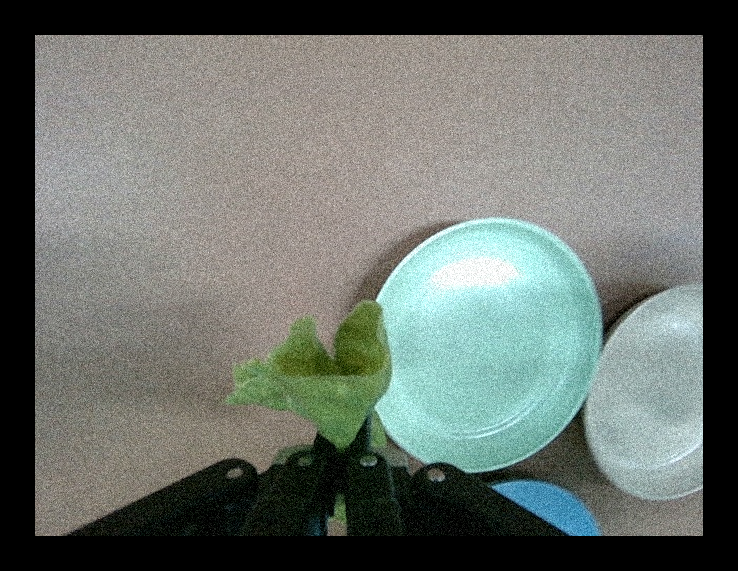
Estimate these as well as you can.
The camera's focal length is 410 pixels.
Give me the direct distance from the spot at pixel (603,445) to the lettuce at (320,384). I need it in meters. 0.350 m
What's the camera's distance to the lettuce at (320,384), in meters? 0.123 m
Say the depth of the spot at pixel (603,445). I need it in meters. 0.365 m
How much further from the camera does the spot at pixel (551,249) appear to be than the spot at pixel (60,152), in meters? 0.061 m
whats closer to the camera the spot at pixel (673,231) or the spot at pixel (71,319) The spot at pixel (71,319)
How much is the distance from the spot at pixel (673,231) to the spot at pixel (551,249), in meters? 0.142 m
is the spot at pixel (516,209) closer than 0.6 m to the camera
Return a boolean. True
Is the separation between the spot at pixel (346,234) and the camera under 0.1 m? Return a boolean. False
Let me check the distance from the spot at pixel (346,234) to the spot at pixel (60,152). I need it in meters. 0.184 m
